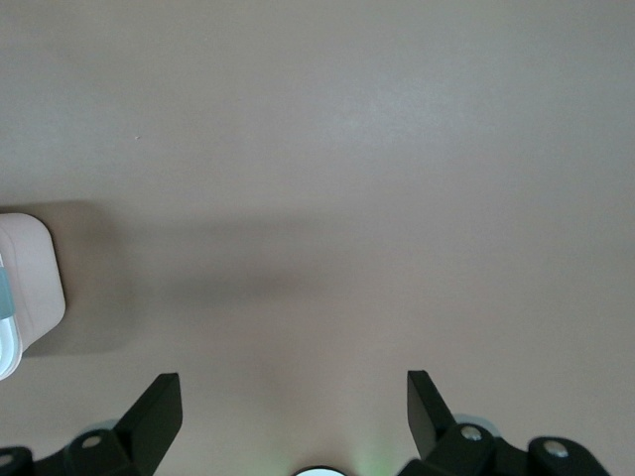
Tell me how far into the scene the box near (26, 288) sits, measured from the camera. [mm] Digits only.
528
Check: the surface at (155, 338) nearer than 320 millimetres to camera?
no
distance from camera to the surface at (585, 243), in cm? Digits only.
58.9
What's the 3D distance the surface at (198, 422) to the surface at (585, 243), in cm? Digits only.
71.0
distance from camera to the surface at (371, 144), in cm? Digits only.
56.9
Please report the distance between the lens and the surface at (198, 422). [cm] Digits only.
67.9
